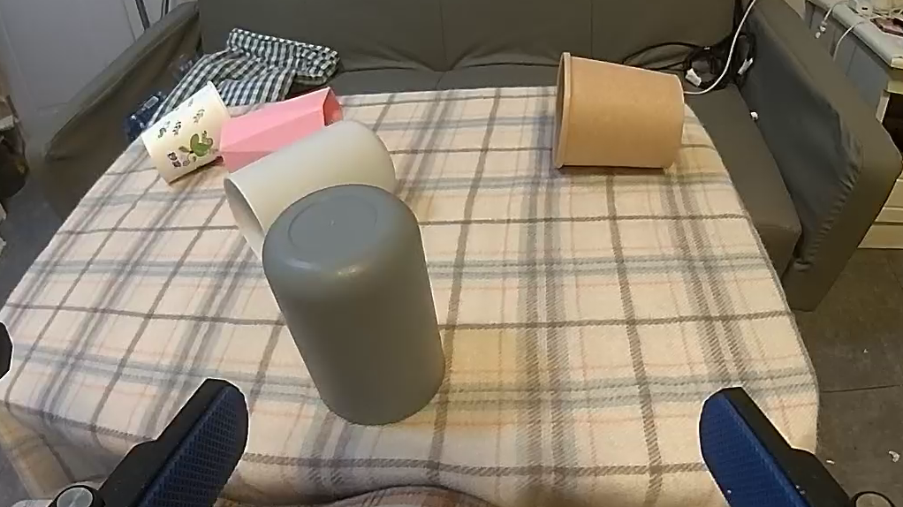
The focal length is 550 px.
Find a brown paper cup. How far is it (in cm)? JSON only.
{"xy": [618, 113], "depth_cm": 36.0}
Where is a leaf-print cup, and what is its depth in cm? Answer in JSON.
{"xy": [184, 143], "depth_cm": 42.1}
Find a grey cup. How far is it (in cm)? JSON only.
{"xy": [353, 302], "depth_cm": 20.5}
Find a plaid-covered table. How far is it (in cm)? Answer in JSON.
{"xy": [607, 307], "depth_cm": 30.5}
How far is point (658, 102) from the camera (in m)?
0.36
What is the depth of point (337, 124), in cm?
35.8
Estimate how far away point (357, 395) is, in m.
0.24
